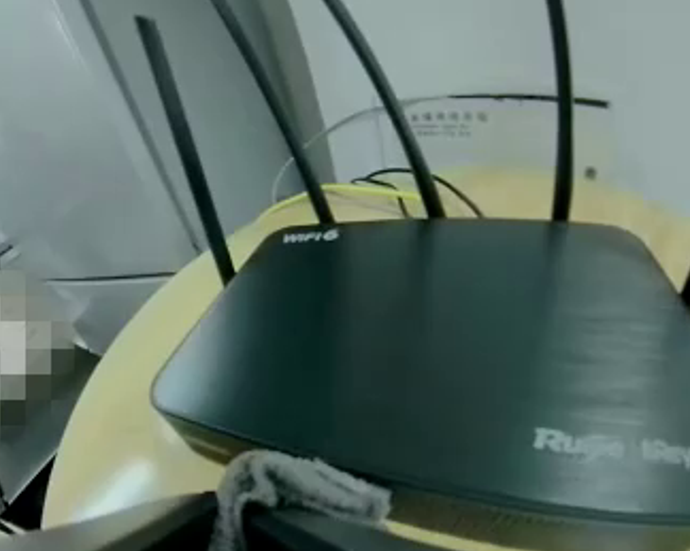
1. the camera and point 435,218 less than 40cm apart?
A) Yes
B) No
A
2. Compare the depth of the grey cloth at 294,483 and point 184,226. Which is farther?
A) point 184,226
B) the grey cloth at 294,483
A
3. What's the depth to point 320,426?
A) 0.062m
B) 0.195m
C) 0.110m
C
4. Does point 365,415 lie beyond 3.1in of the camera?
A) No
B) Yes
B
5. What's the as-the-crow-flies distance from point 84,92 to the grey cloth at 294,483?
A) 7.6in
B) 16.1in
B
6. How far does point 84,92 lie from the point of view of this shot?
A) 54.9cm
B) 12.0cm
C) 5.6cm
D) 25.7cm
D
